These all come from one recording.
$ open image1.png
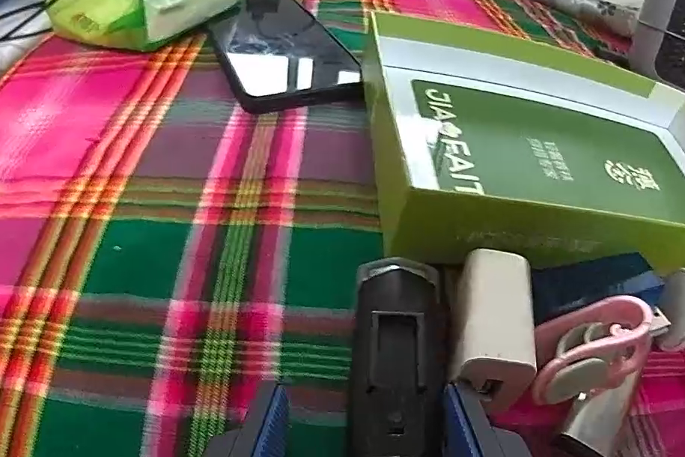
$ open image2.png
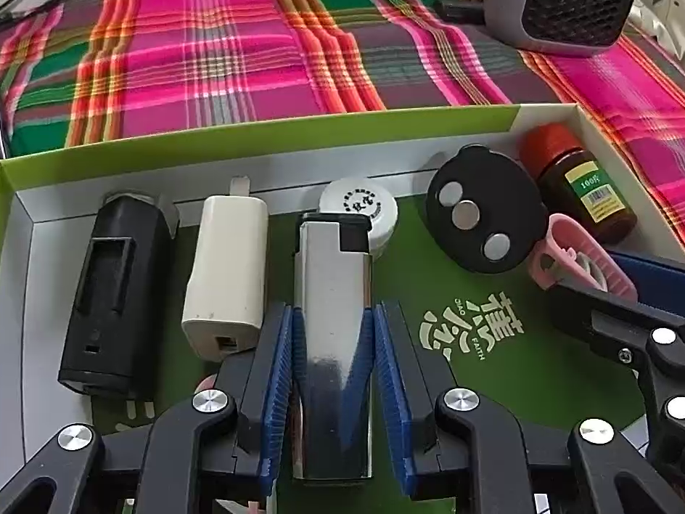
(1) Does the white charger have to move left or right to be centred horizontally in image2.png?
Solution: right
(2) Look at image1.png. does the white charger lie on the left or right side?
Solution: right
